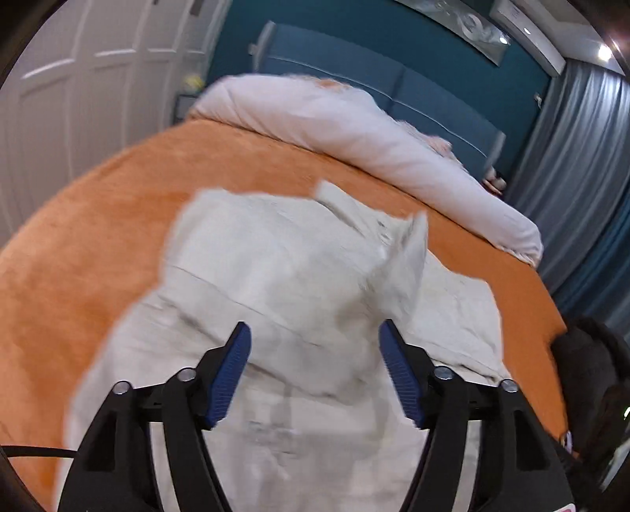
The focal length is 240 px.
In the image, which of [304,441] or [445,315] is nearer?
[304,441]

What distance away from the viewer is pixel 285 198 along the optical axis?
0.379 m

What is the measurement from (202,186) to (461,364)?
0.505 m

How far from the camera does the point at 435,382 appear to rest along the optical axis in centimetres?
6.8

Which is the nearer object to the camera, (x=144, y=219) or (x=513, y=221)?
(x=144, y=219)

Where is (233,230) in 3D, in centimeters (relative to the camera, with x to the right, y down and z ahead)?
(-9.7, -4.0, 27.4)

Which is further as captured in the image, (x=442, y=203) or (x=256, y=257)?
(x=442, y=203)

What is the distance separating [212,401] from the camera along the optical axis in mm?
64

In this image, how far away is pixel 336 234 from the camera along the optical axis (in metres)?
0.361

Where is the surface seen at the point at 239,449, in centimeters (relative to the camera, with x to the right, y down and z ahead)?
(-5.5, 13.1, 13.1)

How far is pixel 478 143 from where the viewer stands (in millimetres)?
1385

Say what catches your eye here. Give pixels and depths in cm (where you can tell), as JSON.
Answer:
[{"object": "rolled pale pink duvet", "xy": [354, 126], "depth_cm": 69.8}, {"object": "dark garment", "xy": [591, 374]}, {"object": "large cream jacket", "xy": [299, 276], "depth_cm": 25.8}, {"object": "blue headboard", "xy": [394, 83], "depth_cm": 123.7}, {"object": "orange bed cover", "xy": [118, 205], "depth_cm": 29.0}]

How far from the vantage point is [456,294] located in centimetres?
35.2

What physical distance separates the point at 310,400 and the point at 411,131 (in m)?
1.437

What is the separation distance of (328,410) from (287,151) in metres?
0.707

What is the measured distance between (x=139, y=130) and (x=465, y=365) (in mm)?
1715

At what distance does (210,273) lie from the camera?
9.38 inches

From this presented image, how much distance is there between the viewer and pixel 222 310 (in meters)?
0.216
